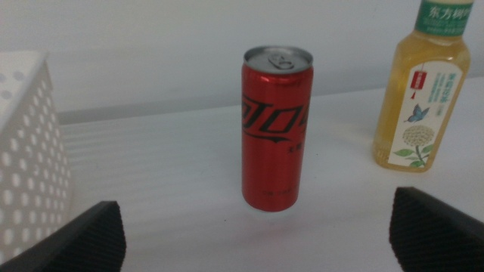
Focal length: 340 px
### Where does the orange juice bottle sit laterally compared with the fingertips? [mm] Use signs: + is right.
163

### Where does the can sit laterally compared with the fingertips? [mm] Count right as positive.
23

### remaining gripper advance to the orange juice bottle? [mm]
210

